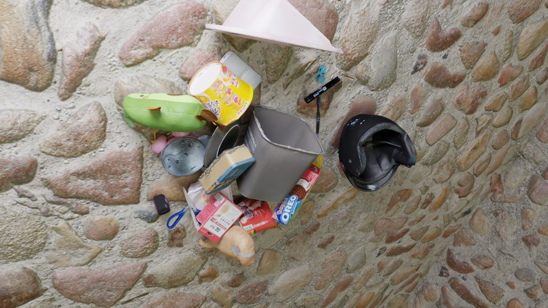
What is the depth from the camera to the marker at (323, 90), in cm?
122.9
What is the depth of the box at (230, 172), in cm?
106.5
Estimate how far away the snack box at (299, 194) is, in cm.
121.7
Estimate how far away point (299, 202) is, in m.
1.288
